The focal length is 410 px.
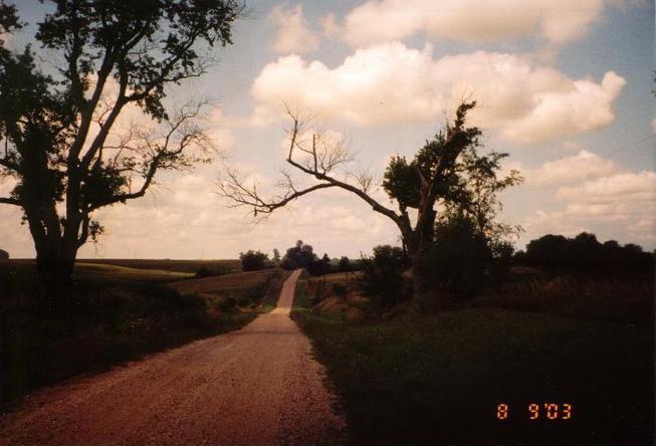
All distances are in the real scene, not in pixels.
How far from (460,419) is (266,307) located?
46.8m

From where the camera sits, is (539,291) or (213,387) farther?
(539,291)

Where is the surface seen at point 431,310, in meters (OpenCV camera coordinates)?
(5.18, 4.40, 20.44)

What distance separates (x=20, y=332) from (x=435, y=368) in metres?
12.7

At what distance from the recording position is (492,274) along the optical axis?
79.5 feet

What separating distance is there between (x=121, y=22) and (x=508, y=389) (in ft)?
61.5

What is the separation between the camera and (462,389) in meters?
7.28

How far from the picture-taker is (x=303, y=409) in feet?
22.9

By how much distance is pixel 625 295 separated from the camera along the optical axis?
1324 centimetres

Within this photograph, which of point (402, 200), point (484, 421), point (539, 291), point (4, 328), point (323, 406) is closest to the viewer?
point (484, 421)

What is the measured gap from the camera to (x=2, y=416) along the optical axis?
6.48 metres

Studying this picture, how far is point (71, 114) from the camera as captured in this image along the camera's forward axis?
16938 millimetres

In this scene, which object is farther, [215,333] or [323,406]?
[215,333]

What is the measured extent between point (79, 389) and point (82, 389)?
6 cm

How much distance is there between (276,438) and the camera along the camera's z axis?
558 cm

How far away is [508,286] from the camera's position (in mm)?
20516

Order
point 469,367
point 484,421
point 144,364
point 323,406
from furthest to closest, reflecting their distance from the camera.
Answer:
point 144,364 → point 469,367 → point 323,406 → point 484,421

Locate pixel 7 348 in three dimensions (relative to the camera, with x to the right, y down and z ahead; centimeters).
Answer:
(-858, 335, 1094)

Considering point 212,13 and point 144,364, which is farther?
point 212,13

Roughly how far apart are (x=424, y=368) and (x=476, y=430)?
3681mm

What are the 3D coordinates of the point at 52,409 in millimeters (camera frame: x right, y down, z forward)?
(-4585, 3104, 6805)

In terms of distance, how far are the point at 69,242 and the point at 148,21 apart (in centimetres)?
979

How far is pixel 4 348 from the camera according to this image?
1091cm
